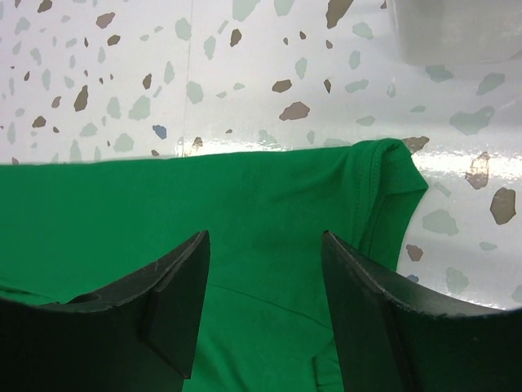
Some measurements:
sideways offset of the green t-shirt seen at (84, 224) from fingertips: left: 15.9 centimetres
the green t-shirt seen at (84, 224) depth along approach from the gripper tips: 8.0 centimetres
